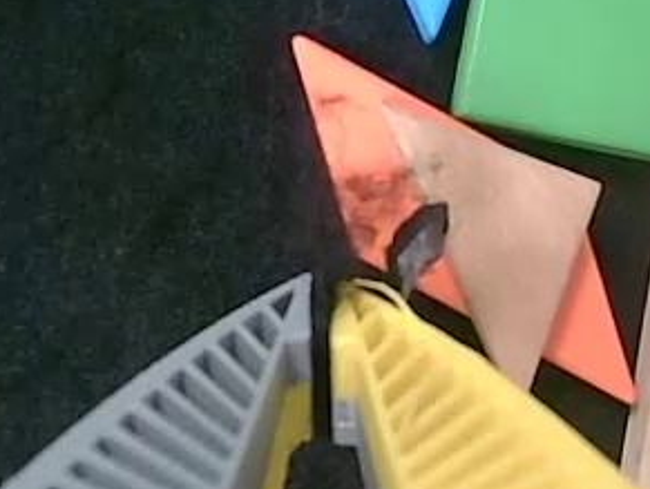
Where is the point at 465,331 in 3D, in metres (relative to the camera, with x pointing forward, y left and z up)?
(0.155, -0.021, -0.013)

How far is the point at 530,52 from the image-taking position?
0.490ft

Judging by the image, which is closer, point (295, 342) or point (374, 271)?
point (295, 342)

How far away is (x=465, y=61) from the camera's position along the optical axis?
0.492 ft

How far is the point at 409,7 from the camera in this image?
6.14 inches

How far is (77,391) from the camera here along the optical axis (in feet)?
0.512

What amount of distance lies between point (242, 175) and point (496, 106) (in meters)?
0.040

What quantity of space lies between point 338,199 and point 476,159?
0.079 ft

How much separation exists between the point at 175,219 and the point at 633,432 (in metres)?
0.076

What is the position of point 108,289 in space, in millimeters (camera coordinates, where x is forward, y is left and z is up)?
(156, 32, -7)

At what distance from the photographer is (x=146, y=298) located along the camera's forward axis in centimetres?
15.6

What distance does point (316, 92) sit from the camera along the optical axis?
0.149 metres

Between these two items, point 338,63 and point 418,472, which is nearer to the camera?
point 418,472

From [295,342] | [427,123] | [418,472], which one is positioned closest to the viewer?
[418,472]

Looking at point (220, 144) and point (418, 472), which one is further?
point (220, 144)

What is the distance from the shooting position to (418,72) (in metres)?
0.156

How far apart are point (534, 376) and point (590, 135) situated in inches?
1.48

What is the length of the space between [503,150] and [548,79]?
0.016 metres

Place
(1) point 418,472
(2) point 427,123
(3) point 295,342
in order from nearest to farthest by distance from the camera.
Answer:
(1) point 418,472, (3) point 295,342, (2) point 427,123

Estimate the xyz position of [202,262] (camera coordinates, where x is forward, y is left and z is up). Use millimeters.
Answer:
(155, 19, -3)

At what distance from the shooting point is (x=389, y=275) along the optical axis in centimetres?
14.9

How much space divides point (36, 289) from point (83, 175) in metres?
0.018

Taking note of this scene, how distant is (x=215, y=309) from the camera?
15.6 cm
